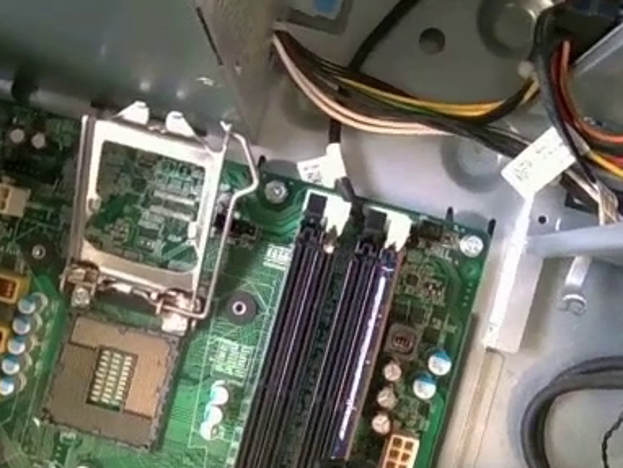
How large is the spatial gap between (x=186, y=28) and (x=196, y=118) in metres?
0.08

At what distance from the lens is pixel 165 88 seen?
184 millimetres

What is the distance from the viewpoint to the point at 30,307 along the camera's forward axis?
0.22m

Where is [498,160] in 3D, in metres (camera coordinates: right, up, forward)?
(0.069, 0.027, 0.243)

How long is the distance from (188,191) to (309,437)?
0.10 meters

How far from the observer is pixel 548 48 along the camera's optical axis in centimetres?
18.7

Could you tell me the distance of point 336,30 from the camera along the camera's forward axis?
0.800ft

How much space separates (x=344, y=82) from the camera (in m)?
0.23

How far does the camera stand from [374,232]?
21.4 cm

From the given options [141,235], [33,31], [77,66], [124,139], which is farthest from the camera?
[141,235]

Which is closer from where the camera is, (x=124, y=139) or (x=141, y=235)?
(x=124, y=139)

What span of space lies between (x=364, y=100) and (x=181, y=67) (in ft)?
0.28

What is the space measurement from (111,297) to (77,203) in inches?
1.41

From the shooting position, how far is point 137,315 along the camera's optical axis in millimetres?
226

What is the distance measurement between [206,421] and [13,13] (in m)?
0.14

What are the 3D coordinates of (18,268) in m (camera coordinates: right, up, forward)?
(-0.105, -0.012, 0.228)

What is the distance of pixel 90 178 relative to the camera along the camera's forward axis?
0.698ft

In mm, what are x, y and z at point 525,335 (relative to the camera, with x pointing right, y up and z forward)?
(81, -39, 244)

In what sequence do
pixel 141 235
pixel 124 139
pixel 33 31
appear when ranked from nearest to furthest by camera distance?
pixel 33 31 → pixel 124 139 → pixel 141 235

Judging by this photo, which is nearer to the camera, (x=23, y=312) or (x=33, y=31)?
(x=33, y=31)

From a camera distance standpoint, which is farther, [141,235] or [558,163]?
[141,235]

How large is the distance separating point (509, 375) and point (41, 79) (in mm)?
200

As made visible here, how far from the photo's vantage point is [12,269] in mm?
228
